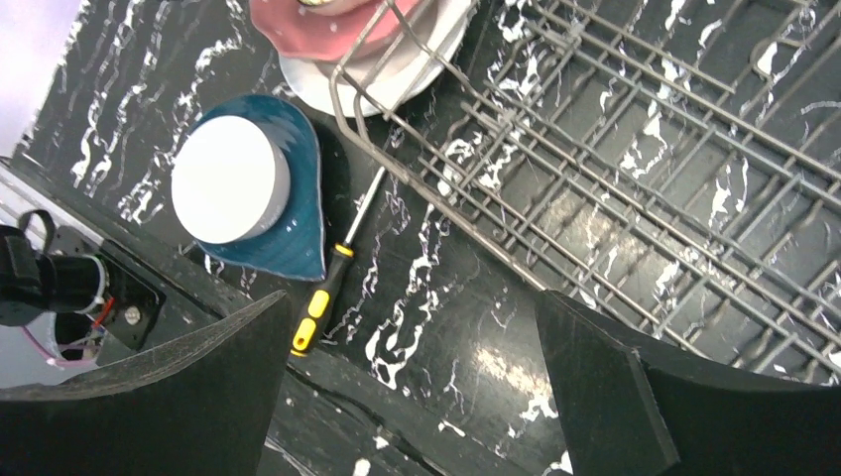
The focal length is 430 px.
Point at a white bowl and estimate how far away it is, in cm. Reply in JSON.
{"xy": [232, 168], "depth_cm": 36.7}
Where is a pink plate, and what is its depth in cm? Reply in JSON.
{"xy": [307, 35], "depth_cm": 37.1}
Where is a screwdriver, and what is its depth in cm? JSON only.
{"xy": [313, 316], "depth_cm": 36.4}
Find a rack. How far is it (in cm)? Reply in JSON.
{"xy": [623, 164], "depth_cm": 31.8}
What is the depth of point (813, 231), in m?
0.274
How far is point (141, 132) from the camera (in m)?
0.499
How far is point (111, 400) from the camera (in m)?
0.061
